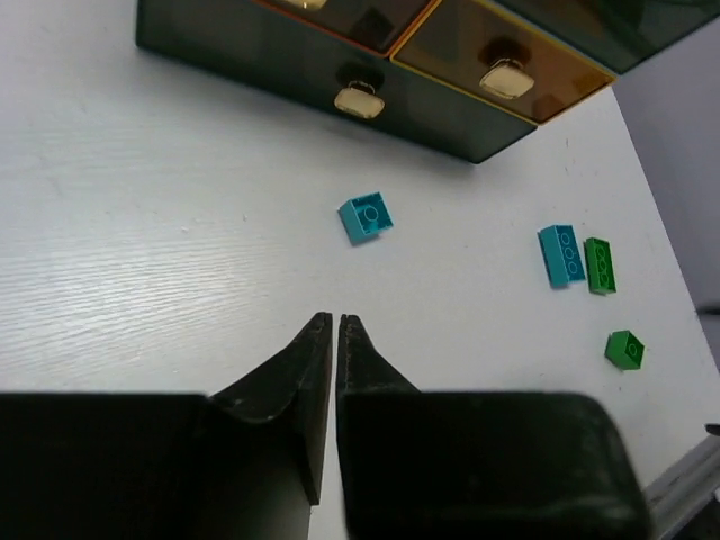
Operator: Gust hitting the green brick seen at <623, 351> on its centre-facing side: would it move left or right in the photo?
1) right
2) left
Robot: 1
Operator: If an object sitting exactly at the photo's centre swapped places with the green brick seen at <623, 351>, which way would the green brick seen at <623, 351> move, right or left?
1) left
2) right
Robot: 1
